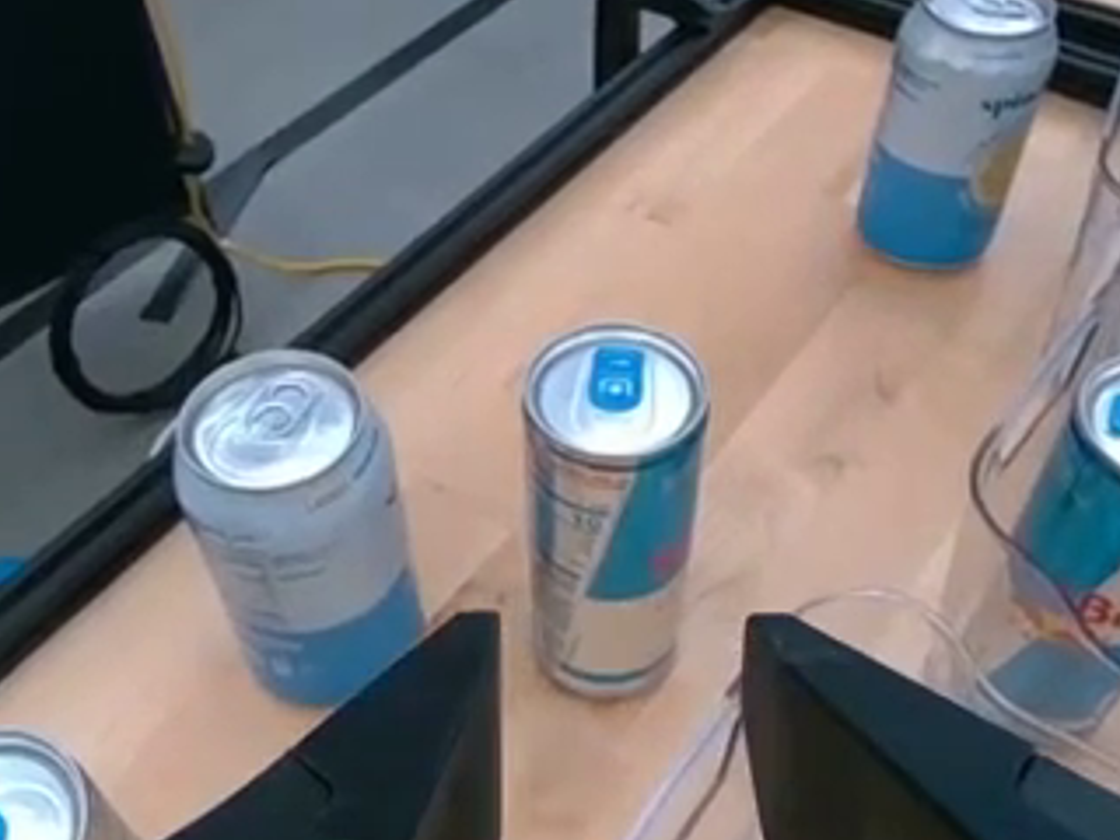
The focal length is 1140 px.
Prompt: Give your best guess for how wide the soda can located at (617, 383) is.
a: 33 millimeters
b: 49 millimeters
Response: b

